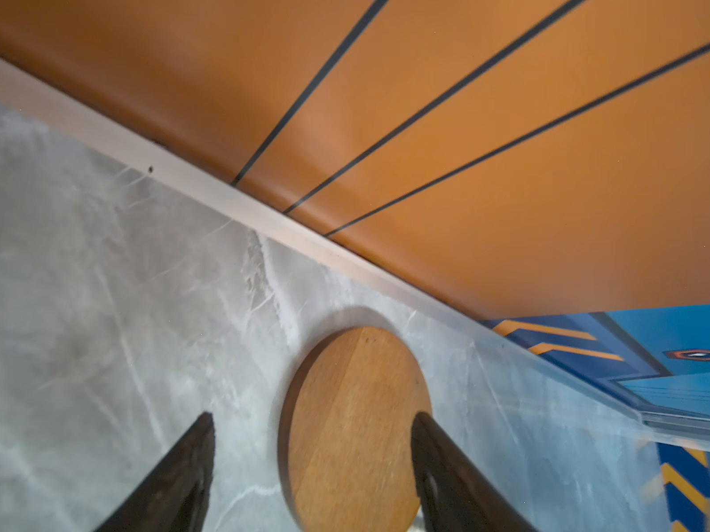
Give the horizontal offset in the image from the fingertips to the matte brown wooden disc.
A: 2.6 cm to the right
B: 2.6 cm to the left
A: 2.6 cm to the right
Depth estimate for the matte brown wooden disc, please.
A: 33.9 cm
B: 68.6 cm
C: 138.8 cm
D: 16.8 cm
D: 16.8 cm
